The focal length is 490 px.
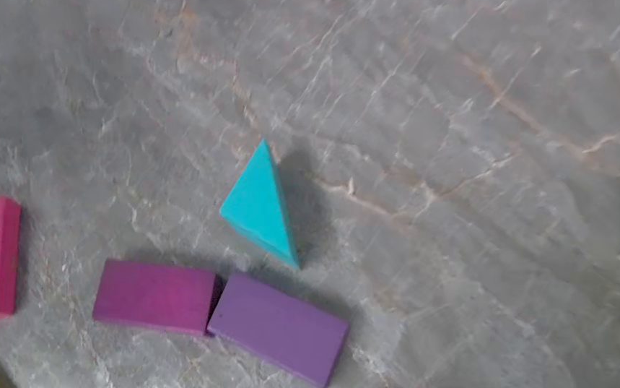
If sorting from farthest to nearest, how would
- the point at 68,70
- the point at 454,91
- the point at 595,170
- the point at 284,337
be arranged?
the point at 68,70, the point at 454,91, the point at 595,170, the point at 284,337

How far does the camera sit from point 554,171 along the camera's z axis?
24.2 centimetres

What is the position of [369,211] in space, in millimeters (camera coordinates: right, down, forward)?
(30, 8, 248)

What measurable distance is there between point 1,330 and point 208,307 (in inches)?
4.72

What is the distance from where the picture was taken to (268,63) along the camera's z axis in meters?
0.287

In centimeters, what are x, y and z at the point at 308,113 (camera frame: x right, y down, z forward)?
(-0.1, -4.1, 27.2)

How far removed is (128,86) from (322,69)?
11.8 centimetres

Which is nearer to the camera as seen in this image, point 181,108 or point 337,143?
point 337,143

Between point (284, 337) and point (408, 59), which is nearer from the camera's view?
point (284, 337)

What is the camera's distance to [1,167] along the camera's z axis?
0.287 metres

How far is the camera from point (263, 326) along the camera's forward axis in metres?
0.221

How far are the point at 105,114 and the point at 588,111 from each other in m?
0.267

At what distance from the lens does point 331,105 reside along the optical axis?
27.2 centimetres

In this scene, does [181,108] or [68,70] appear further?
[68,70]

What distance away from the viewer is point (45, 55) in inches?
12.29

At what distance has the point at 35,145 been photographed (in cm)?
28.9

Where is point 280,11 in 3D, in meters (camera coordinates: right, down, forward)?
(-0.018, -0.103, 0.298)

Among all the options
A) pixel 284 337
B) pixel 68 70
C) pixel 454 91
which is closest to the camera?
pixel 284 337

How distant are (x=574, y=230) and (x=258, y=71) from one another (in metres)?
0.184

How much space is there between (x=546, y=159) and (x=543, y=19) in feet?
0.259

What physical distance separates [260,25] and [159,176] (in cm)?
10.5

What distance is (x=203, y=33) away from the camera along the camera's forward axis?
0.301 m

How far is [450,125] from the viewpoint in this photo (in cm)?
25.8
